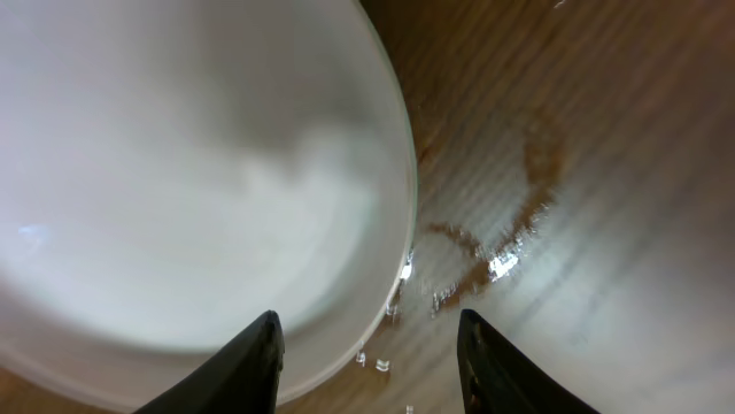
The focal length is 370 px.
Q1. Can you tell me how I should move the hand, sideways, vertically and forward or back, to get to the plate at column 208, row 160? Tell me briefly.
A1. Head 0.055 m to the left, 0.031 m up and 0.054 m forward.

